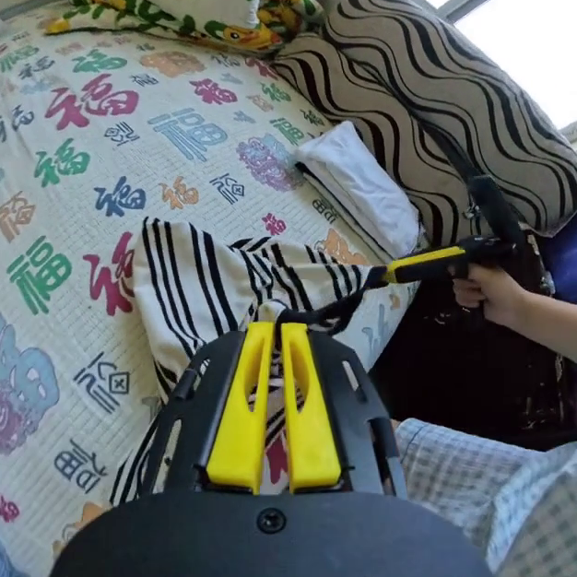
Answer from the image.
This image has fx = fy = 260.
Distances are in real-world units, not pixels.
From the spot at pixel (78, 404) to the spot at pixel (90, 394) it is 2.4 centimeters.
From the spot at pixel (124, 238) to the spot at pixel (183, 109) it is 38.3 centimeters.
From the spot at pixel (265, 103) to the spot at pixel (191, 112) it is 25.6 centimeters.
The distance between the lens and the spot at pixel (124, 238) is 36.6 centimeters.
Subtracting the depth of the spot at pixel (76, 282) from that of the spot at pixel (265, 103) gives 36.0 centimeters.
